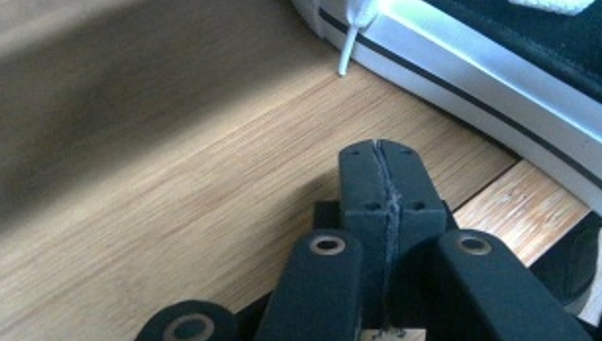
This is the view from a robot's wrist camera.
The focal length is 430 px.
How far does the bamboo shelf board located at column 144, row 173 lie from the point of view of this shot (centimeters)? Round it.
Roughly 13 centimeters.
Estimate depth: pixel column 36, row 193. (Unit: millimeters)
Depth: 128 millimeters.
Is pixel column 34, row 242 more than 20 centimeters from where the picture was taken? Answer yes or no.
no
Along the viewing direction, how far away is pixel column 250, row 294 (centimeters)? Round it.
About 10 centimeters.
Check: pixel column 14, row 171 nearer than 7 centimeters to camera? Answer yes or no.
no
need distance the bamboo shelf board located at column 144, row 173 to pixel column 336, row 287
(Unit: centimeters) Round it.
My estimate is 8 centimeters.
